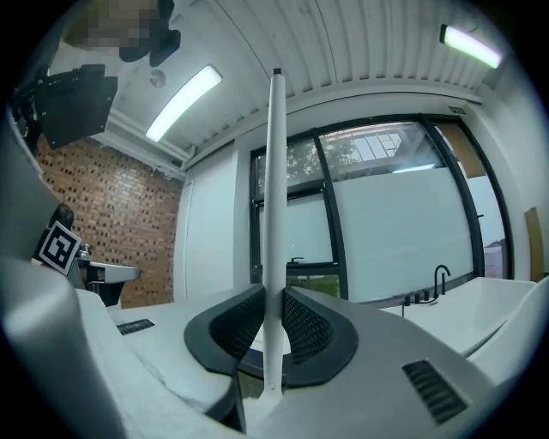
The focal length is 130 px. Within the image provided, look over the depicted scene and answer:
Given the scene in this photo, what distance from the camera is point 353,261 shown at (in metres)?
1.22

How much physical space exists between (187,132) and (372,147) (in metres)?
2.98

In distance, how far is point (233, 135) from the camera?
1.83m

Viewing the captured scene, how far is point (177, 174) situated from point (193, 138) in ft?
2.82

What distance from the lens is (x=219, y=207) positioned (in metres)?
1.72

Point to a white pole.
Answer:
(275,171)

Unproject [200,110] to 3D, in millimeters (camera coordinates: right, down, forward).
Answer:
(-1128, -1709, 1491)

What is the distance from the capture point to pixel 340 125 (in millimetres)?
1547

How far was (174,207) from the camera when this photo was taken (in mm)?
2341

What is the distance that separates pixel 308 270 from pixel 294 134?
6.466 feet

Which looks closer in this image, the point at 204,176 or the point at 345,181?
the point at 345,181

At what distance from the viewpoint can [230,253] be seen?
1.44m

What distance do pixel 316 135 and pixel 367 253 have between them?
5.635 ft

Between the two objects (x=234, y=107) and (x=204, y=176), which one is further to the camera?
(x=204, y=176)

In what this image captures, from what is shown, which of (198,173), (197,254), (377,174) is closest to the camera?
(377,174)

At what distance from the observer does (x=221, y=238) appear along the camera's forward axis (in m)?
1.56

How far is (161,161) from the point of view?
197.1cm

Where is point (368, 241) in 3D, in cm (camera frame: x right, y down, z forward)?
(101.9, 22.7, 119.6)
